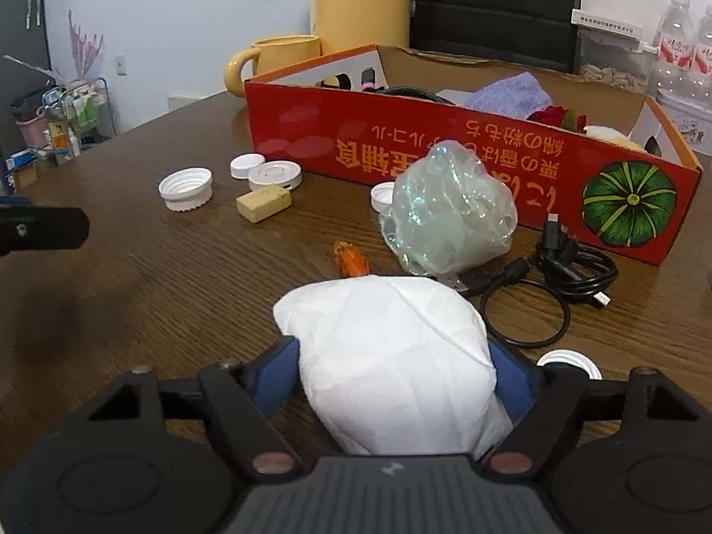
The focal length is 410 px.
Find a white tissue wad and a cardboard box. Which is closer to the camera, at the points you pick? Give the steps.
White tissue wad: pixel (397, 373), depth ≈ 11.5 cm
Cardboard box: pixel (624, 201), depth ≈ 21.2 cm
Depths: 11.5 < 21.2
Answer: white tissue wad
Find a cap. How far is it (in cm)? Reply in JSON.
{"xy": [285, 174], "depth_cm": 28.6}
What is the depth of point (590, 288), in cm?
18.6
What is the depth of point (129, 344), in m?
0.164
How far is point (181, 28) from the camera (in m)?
0.988
